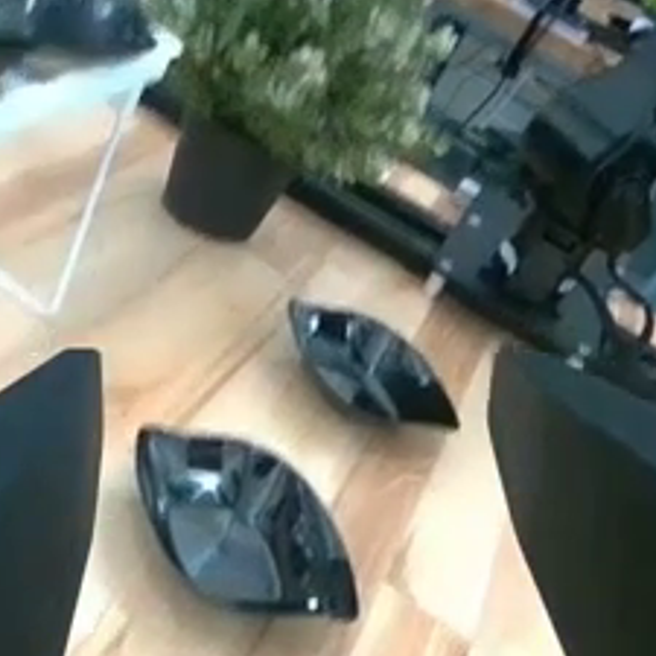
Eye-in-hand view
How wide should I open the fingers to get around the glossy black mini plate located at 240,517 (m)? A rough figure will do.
0.08 metres.
